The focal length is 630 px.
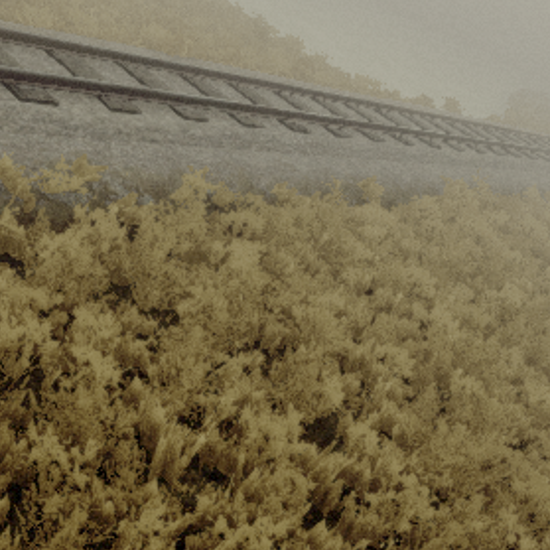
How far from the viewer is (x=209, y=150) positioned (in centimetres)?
953

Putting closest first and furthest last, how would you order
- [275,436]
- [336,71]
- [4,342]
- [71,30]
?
[4,342], [275,436], [71,30], [336,71]

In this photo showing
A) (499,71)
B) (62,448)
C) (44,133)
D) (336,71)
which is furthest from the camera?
(499,71)

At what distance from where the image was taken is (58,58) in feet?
32.1

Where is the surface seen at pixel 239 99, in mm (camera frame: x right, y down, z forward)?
(-611, -3321, 11929)

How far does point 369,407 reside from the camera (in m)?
6.38

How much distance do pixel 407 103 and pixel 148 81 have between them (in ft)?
38.0

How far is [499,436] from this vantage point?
20.4 ft

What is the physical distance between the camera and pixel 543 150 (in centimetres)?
2062

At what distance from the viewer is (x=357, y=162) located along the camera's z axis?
12.0 meters

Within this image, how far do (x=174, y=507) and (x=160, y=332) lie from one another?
7.43ft

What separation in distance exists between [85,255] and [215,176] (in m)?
3.24

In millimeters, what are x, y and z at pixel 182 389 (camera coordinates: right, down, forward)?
(-712, 905, 5172)

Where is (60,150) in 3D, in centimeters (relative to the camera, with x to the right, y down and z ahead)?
(-247, -147, 768)

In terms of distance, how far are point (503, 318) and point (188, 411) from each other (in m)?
5.49

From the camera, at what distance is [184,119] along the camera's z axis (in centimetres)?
976

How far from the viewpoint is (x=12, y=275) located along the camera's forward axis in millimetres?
5947

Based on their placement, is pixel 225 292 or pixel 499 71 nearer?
pixel 225 292

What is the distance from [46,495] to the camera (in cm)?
433

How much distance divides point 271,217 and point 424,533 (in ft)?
15.2

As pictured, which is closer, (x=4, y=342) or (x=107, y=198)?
(x=4, y=342)

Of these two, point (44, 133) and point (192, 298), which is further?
point (44, 133)
